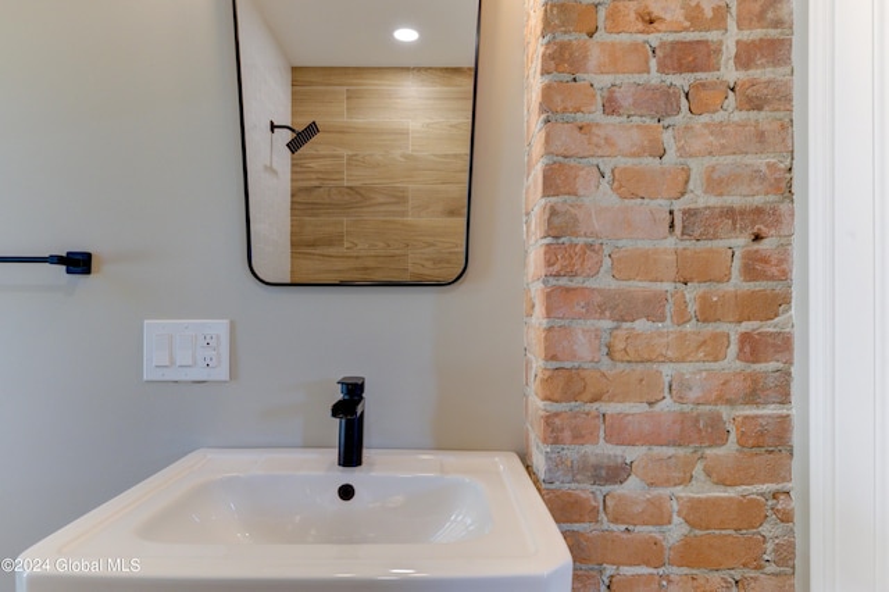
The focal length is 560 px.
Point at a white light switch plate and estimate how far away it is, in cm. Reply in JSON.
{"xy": [186, 350], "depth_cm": 104.8}
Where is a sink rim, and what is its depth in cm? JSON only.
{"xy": [356, 560], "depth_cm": 65.8}
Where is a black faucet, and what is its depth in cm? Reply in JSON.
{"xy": [350, 421], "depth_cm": 95.6}
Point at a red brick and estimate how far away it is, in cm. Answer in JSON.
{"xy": [600, 221], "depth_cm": 87.1}
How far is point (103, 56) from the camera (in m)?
1.065
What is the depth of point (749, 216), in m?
0.867
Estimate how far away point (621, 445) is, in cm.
86.9
